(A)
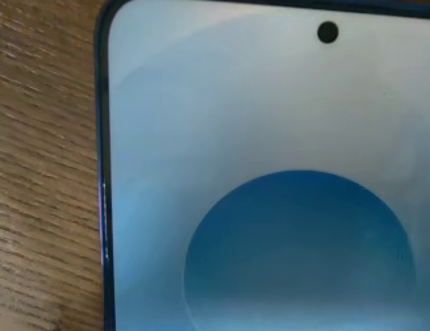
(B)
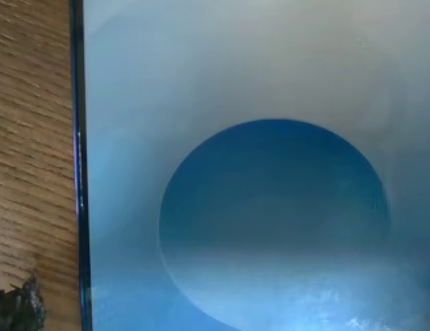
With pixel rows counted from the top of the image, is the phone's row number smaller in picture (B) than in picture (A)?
Yes.
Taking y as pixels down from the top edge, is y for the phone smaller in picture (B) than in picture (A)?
Yes.
